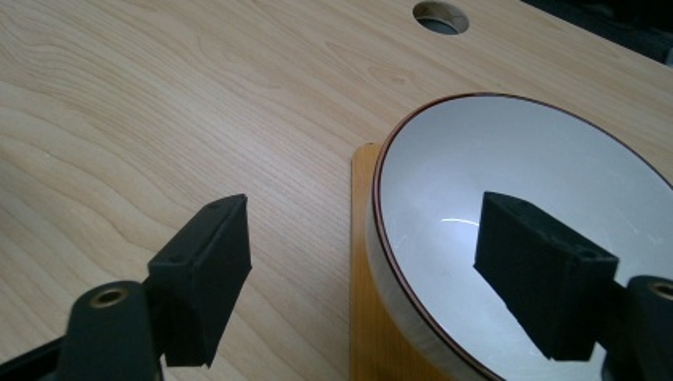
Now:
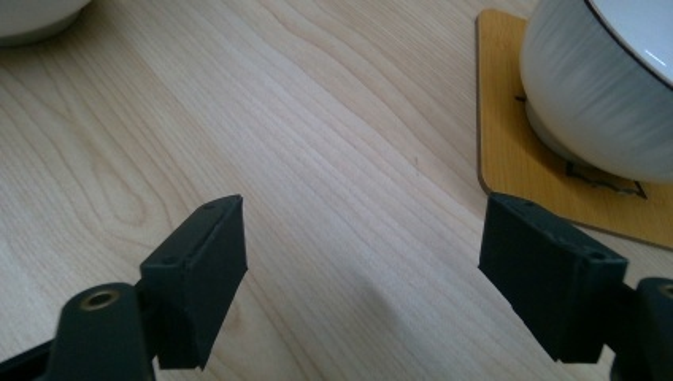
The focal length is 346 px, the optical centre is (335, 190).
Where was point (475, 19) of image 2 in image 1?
[350, 160]
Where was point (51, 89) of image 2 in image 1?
out of view
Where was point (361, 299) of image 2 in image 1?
out of view
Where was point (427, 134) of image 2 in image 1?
[288, 342]
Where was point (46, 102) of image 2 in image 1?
out of view
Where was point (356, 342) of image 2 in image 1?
out of view
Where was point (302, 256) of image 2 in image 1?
out of view
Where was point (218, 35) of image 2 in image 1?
[39, 273]
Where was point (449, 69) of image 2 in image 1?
[319, 238]
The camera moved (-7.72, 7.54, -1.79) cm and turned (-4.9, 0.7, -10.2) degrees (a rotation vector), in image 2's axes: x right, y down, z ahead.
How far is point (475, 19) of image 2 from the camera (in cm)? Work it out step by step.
Match in image 1: (350, 160)
Lens distortion: small
Corrected for the turn = (350, 160) rotated by (4.9, -0.7, 10.2) degrees = (354, 133)
Disparity in x = 354 − 475 = -121 px
Pixels from centre = 354 − 335 = 19 px
Depth = (focal length × move right − pixels from centre × move ahead) ÷ disparity = (346 × (-7.72) − 19 × (-1.79)) ÷ (-121) = (-2671.12 − (-34.01)) ÷ (-121) = -2637.11 ÷ (-121) = 21.8 cm
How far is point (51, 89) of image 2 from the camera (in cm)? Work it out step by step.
Match in image 1: out of view, so can't triangulate
Estimated depth ≈ 13.7 cm
